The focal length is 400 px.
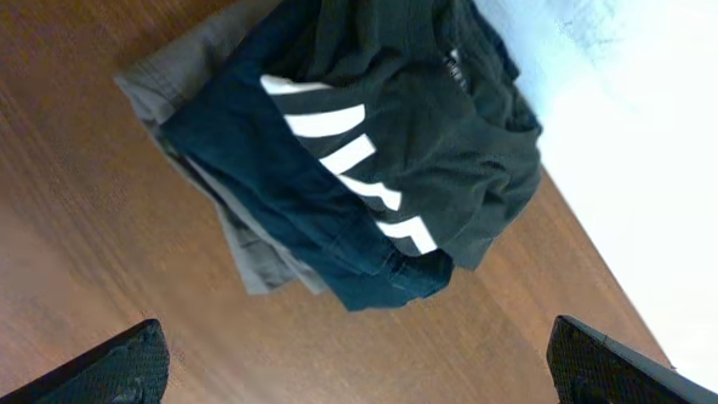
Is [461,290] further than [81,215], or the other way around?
[461,290]

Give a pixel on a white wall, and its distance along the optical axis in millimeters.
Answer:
(651, 126), 332 millimeters

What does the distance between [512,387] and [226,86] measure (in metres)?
0.434

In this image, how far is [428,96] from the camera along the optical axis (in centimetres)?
26.8

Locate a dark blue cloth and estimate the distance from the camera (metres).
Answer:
(263,187), 0.288 metres

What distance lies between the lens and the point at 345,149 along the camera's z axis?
0.260m

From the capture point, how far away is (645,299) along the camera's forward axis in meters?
0.484

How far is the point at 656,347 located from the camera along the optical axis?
0.523 m

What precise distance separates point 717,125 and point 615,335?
0.315 metres

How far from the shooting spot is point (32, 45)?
0.307 metres

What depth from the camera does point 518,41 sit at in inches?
14.86

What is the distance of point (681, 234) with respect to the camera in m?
0.380

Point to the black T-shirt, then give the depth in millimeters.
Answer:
(457, 126), 276 millimeters

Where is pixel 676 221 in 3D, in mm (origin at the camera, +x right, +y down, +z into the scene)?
(307, 19, 375)

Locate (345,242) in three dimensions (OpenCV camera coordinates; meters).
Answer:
(-0.010, 0.030, 0.298)

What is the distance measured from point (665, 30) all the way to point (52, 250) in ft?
1.613

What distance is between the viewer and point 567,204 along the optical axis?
47.5cm

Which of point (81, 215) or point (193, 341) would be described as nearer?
point (81, 215)

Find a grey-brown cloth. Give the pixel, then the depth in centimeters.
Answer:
(203,53), 30.8 centimeters

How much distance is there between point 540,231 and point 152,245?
41.0cm

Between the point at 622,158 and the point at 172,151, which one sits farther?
the point at 622,158
